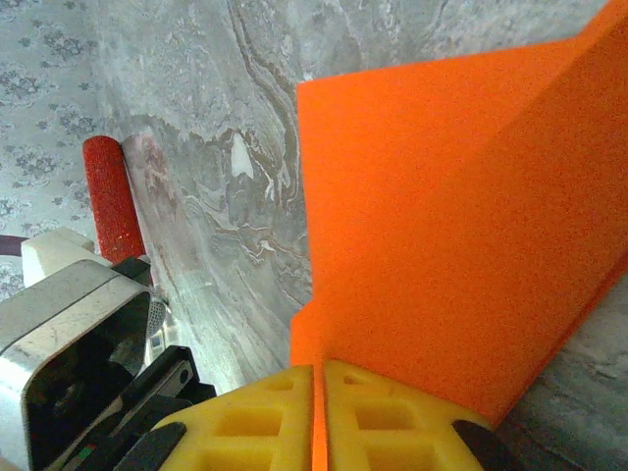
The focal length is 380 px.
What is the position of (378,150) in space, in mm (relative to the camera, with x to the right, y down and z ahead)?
(12, -17, 76)

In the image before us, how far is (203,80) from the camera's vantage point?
173mm

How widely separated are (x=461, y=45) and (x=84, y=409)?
138 millimetres

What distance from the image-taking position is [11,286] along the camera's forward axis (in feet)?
1.894

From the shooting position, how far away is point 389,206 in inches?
2.92

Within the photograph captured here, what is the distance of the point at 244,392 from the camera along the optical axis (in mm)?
75

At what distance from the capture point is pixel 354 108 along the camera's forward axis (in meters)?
0.082

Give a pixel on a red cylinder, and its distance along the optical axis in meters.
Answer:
(113, 196), 0.384 meters

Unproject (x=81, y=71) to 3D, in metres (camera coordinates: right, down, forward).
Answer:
(-0.363, -0.257, 0.590)

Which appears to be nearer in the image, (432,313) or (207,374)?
(432,313)

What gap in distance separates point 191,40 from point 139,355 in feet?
0.461

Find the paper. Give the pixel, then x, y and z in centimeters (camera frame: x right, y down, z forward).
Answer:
[442,226], at (2.1, -0.2, 6.3)

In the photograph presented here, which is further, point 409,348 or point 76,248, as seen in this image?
point 76,248

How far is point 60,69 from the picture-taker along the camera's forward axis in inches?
22.65

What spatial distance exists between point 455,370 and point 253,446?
35 mm

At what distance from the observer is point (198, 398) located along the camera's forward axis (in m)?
0.182

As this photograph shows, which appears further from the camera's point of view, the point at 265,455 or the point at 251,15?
the point at 251,15

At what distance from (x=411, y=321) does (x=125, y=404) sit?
0.128 metres

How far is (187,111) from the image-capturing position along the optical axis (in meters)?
0.201
